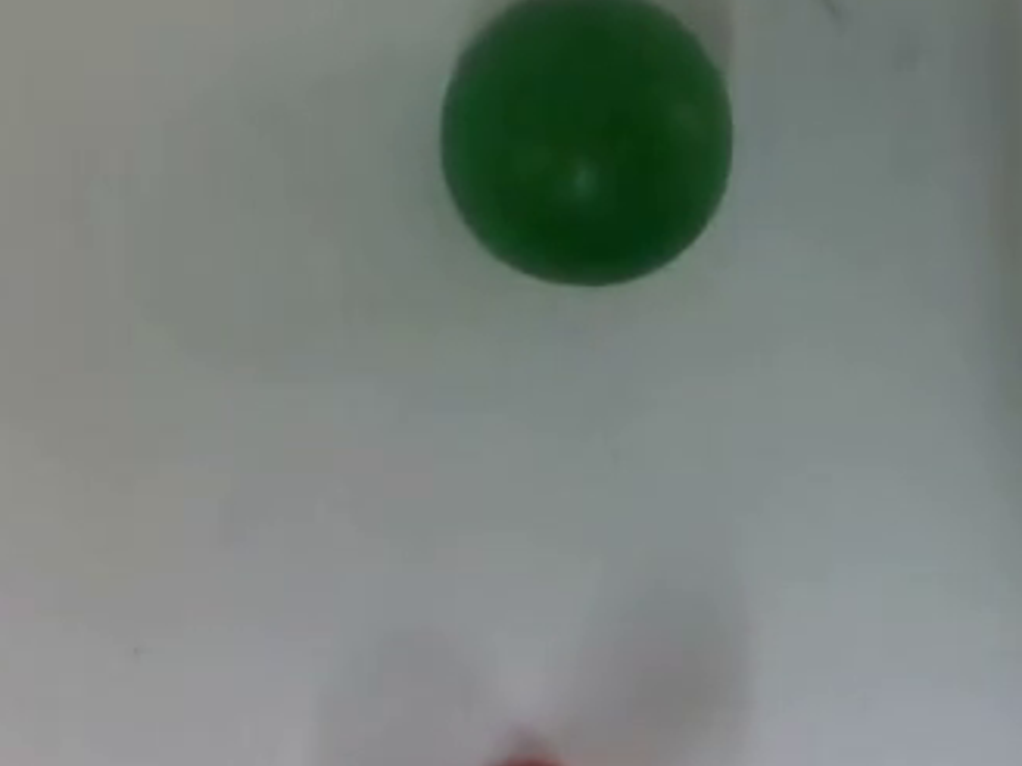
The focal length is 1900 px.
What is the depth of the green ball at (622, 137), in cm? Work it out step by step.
Physical size ≈ 4.3 cm
Edge pixels: (440, 137), (730, 137)
Size in pixels = 730 - 440 = 290 px
Depth = focal length · physical size / size in pixels = 1900 · 4.3 / 290 = 28.2 cm
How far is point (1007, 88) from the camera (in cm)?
34.8
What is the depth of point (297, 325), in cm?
29.2
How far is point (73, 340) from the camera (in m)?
0.278
